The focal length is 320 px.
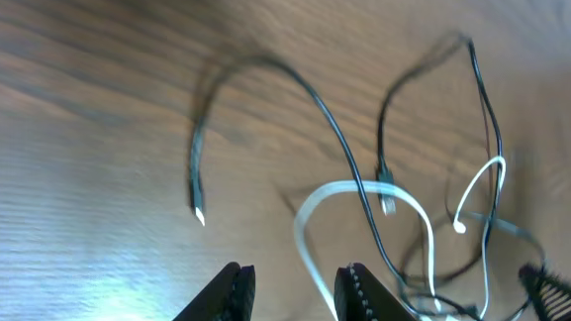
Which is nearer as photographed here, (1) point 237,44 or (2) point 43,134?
(2) point 43,134

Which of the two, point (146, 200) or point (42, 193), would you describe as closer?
point (42, 193)

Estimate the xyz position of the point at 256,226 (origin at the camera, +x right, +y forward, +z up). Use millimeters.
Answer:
(-21, 243, -50)

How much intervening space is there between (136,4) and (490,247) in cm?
47.4

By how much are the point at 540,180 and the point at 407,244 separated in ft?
0.999

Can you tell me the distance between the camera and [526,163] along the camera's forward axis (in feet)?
1.468

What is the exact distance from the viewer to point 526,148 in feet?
1.455

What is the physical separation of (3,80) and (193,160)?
0.337ft

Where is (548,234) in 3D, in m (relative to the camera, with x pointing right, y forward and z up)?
(0.432, 0.504, -0.121)

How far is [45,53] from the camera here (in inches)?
6.80

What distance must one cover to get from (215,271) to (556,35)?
0.567m

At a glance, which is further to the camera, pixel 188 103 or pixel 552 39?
pixel 552 39

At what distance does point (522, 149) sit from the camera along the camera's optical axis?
0.437 metres

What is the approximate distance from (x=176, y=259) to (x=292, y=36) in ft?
0.590

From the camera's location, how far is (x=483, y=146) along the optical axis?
1.268ft

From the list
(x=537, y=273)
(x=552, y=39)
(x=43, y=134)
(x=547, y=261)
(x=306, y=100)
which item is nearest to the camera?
(x=43, y=134)

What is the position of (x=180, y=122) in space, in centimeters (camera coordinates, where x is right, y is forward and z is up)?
(-6.7, 20.9, 2.4)

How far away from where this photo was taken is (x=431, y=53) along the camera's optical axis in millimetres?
325

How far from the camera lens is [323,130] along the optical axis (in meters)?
0.265

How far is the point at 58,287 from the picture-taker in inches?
7.22

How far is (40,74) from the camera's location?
0.566 ft

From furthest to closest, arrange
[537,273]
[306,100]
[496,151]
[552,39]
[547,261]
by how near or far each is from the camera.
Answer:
[547,261], [552,39], [496,151], [537,273], [306,100]
